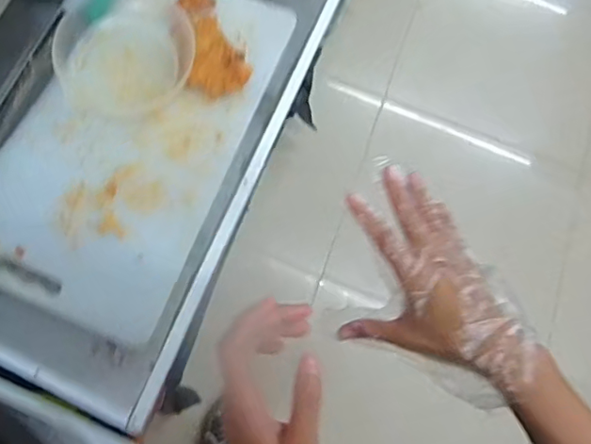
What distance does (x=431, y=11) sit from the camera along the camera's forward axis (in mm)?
2239

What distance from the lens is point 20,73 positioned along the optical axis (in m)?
0.573

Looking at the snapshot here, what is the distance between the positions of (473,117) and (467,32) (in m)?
0.314

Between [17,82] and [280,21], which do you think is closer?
[17,82]

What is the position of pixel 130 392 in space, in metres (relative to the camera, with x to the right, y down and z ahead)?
(-0.163, 0.167, 0.506)

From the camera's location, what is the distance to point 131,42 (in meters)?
0.599

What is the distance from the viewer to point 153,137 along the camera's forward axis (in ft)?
1.886

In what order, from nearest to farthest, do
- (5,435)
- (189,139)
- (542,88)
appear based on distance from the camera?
(5,435), (189,139), (542,88)

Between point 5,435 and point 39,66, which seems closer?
point 5,435

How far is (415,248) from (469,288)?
4.8 centimetres

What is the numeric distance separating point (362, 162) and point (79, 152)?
1.172 meters

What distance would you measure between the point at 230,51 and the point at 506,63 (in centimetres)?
179.0

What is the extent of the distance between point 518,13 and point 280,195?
1.133m

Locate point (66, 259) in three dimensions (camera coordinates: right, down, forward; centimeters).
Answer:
(-23.7, 3.9, 52.1)

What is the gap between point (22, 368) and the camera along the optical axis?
0.488 meters

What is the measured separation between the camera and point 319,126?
158.4cm

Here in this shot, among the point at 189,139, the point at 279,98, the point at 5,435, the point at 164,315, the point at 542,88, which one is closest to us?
the point at 5,435

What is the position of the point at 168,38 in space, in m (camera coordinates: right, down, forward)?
(-0.149, -0.212, 0.610)

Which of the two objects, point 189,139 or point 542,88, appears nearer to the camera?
point 189,139

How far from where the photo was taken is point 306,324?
0.368 metres

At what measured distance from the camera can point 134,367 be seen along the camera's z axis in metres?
0.511

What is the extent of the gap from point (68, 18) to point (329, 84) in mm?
1062

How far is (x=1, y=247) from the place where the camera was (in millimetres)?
508
